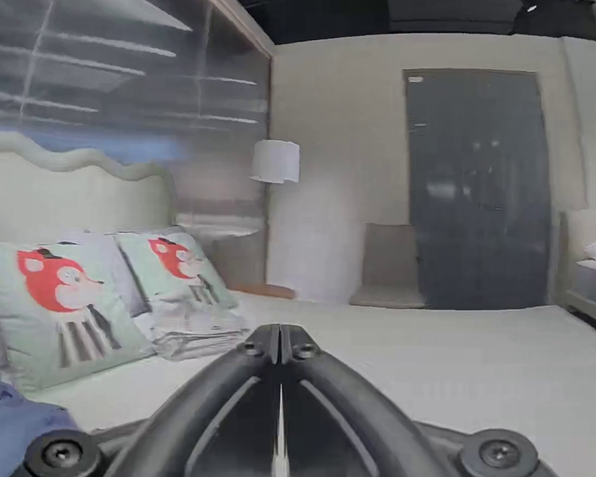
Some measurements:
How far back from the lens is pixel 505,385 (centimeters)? Pixel 505,385 sits about 61.5 centimeters away.
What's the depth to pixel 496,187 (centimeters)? Approximately 247.4 centimeters.
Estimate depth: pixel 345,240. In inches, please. Pixel 345,240 sits about 115.0 inches away.
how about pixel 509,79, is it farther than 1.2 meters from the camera yes
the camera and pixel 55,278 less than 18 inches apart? no
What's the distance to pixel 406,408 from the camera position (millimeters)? Approximately 595 millimeters.
